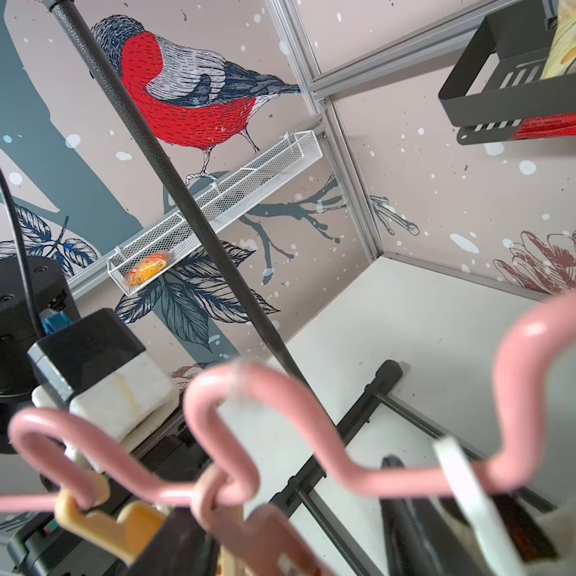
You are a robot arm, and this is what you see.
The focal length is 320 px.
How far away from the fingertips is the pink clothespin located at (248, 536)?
It's 21 millimetres.
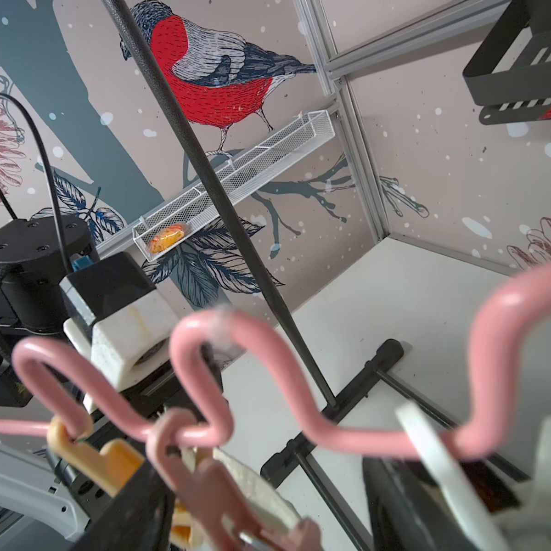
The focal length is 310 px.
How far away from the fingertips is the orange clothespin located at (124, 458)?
It's 50 millimetres.
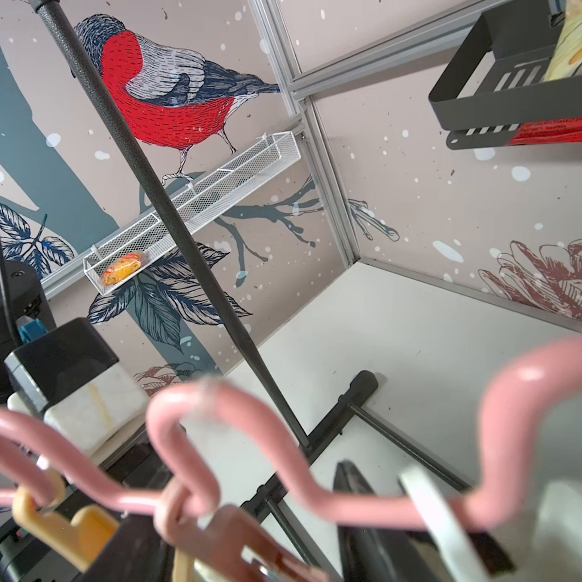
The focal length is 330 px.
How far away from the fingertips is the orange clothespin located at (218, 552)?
It's 20 millimetres.
